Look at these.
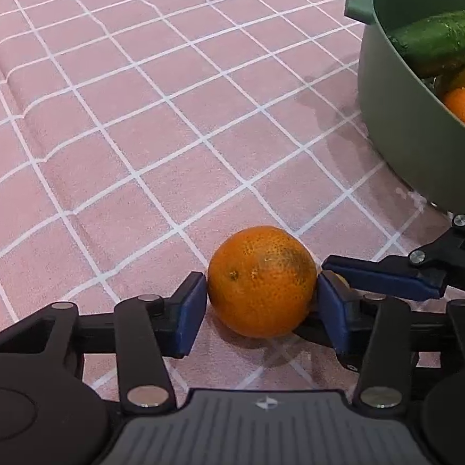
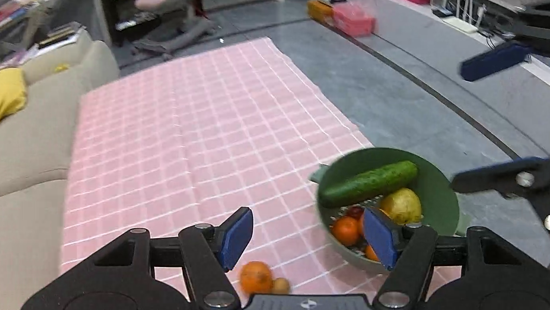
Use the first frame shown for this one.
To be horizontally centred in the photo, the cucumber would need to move left.
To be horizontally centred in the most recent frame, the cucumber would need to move left.
